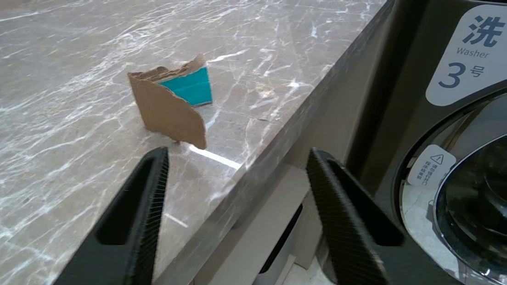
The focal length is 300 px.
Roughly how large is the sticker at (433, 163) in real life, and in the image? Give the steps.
Real size ≈ 8.7 cm
Edges: (418, 185), (444, 149)
Size in pixels = √((444 - 418)² + (185 - 149)²) = 44 px
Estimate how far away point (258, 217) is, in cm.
69.0
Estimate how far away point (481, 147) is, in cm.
48.9
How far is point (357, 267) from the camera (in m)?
0.081
